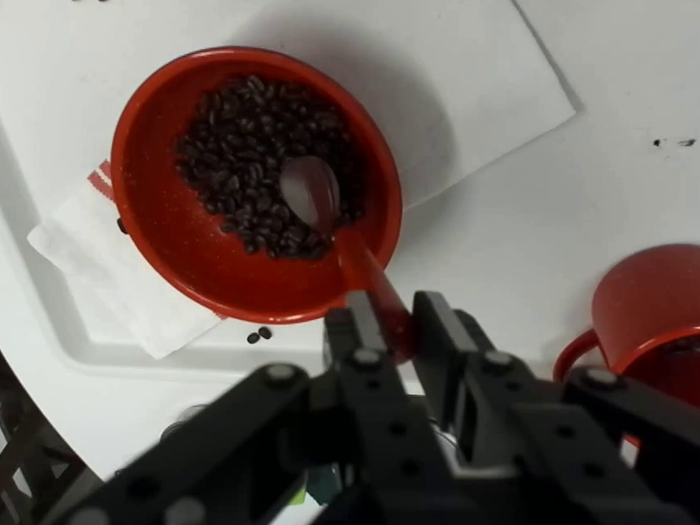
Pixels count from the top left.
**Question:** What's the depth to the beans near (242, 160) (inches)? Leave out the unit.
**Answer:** 13.8

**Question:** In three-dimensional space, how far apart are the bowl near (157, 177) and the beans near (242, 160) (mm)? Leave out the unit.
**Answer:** 53

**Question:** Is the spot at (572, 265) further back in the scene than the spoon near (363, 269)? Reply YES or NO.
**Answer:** YES

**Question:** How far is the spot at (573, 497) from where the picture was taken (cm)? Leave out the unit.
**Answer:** 8.8

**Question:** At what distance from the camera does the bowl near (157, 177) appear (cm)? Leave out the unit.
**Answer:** 35.0

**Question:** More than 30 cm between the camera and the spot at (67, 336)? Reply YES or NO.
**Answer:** YES

